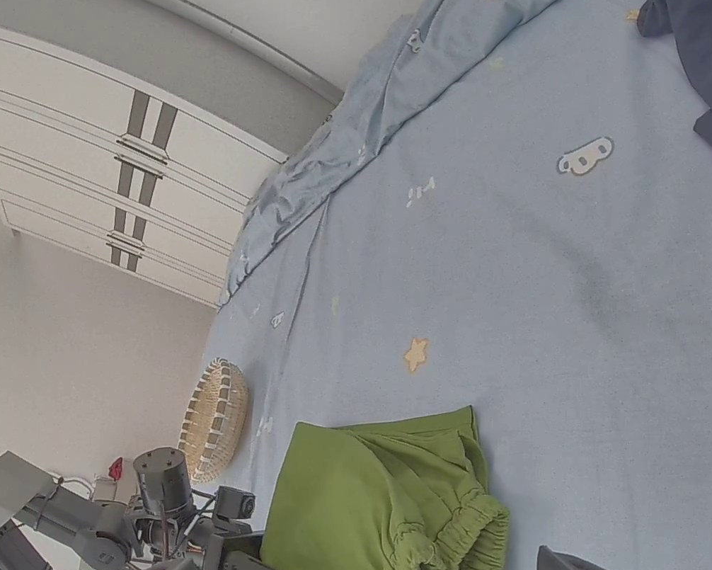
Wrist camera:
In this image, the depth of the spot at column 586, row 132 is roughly 29.8 cm.
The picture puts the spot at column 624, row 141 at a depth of 25.9 cm.
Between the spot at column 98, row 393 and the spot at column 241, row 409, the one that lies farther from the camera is the spot at column 98, row 393.
